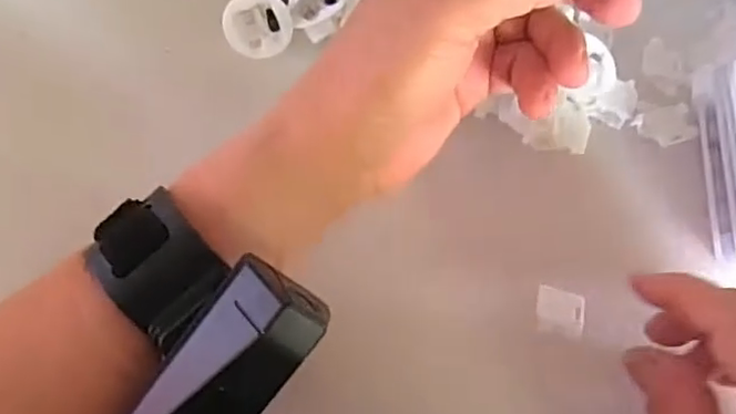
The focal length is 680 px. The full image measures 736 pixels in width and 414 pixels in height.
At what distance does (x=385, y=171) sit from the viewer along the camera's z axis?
0.825ft

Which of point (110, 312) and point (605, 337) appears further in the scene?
point (605, 337)

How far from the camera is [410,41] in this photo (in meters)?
0.22

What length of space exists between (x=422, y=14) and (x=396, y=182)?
0.07m

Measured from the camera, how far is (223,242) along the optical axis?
0.750 ft

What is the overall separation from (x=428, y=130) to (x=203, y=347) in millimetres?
114

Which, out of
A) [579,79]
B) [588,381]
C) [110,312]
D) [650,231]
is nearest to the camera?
[110,312]

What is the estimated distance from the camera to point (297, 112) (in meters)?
0.23

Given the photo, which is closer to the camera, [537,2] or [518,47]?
[537,2]

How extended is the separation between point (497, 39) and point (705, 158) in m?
0.13

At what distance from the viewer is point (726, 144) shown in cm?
32.3

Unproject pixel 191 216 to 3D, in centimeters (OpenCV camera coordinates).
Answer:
(-6.0, 0.3, 22.8)

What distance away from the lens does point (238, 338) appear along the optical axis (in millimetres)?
193

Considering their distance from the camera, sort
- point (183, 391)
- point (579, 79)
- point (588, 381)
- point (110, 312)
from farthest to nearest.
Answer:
point (588, 381) > point (579, 79) > point (110, 312) > point (183, 391)

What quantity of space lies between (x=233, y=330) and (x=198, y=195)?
0.191 feet

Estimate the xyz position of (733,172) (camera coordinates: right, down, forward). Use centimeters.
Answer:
(16.1, -1.5, 31.6)

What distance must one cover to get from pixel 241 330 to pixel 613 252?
0.19 metres

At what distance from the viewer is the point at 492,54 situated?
0.917 feet

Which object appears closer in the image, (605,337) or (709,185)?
(605,337)

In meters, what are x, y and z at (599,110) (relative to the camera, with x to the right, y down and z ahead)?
(0.111, -0.047, 0.344)

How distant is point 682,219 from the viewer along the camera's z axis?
0.32m

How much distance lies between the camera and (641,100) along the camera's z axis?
13.80 inches

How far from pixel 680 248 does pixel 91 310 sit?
250 millimetres
